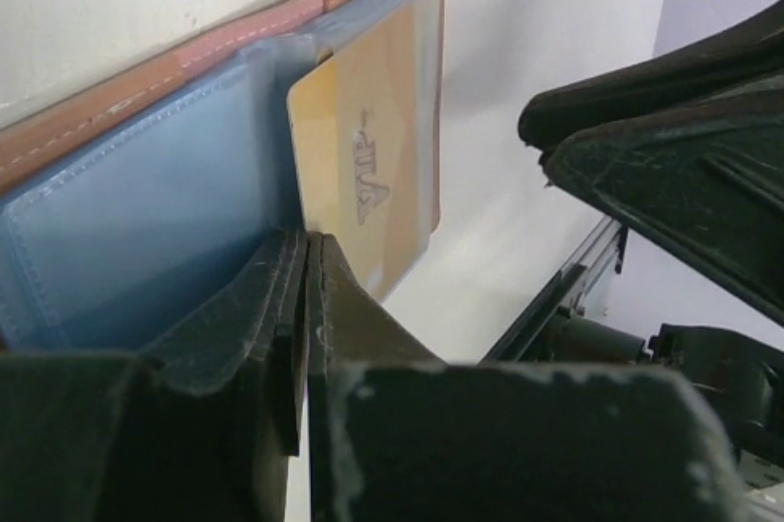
**Question:** Lateral offset, tool tip to the card holder at [124, 236], in cm? No need to be exact. Answer in JSON. Count right as positive.
**Answer:** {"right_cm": -3}

**Question:** How far ahead along the tool axis is the pale gold card at [353, 116] from the TCP, in cm? No need to be exact. Answer in JSON.
**Answer:** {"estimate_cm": 2}

**Question:** Is the gripper pointing at the pale gold card at [353, 116] tightly enough, meaning within 4.4 cm? Answer in JSON.
**Answer:** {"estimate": true}

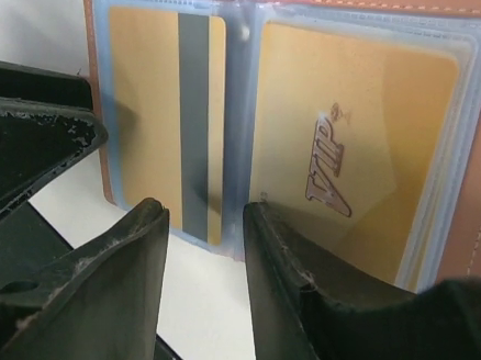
**Question:** Lateral offset, tool tip to the card holder at [474, 40], in cm? No need to be exact. Answer in JSON. Positive means right.
**Answer:** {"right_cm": 6}

